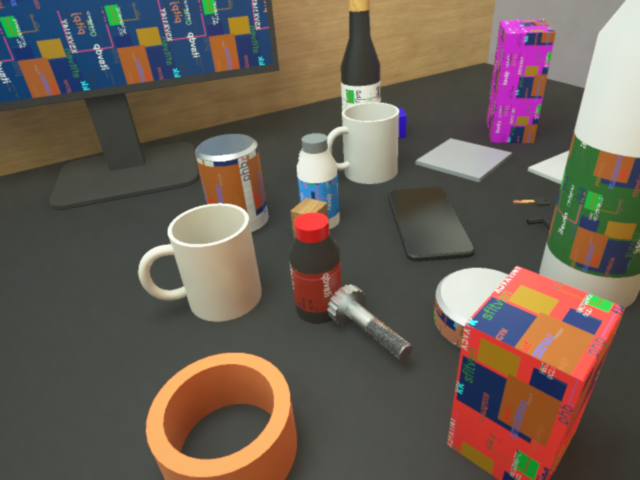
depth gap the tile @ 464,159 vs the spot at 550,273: 25 cm
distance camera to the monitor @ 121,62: 67 cm
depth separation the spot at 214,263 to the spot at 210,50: 27 cm
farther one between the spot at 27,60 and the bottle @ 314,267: The spot at 27,60
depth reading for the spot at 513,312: 27 cm
